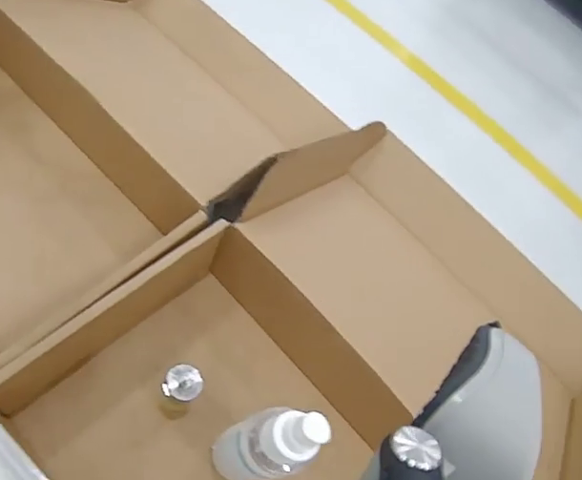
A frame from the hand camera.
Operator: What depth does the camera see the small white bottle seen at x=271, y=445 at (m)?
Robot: 0.233 m.
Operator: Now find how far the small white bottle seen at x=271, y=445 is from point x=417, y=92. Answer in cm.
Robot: 162.1 cm.
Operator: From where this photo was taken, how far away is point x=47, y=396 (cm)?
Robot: 29.0 cm.
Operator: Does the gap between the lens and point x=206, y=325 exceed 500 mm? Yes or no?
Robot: No.
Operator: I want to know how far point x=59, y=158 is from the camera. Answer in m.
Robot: 0.394 m.
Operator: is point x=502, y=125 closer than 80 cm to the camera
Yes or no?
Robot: No.
